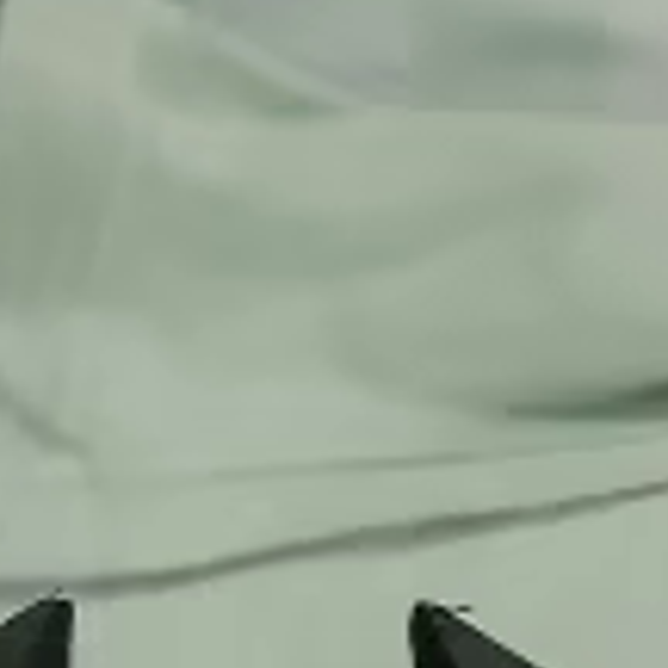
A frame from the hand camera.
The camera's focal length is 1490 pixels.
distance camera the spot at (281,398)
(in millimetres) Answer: 263 mm, roughly.
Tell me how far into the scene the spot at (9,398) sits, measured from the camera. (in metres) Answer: Maybe 0.238 m.
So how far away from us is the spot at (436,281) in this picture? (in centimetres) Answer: I'd estimate 27.3 cm.
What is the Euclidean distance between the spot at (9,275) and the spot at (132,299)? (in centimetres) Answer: 2.2 cm or so.
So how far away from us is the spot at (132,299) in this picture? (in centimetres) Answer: Close to 24.6 cm.
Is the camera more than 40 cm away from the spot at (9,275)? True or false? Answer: false
